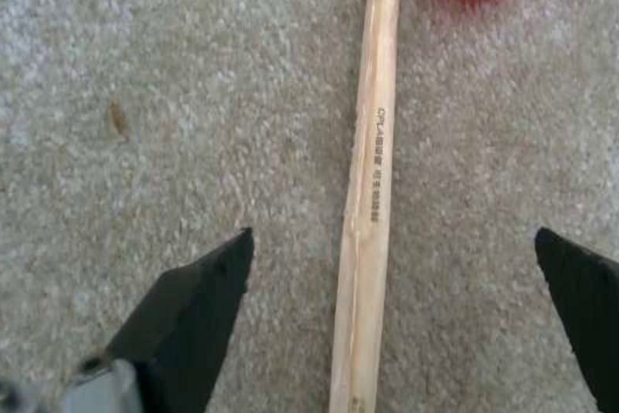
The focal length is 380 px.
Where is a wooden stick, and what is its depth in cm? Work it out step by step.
Location: (364, 258)
Edges: (343, 230), (388, 233)
Size in pixels = sqrt((388 - 343)**2 + (233 - 230)**2) = 45 px
Actual size ~ 1.7 cm
Depth = focal length * actual size / size in pixels = 380 * 1.7 / 45 = 14.4 cm
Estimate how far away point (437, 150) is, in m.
0.168
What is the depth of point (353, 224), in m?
0.143
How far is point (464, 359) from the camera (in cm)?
15.0
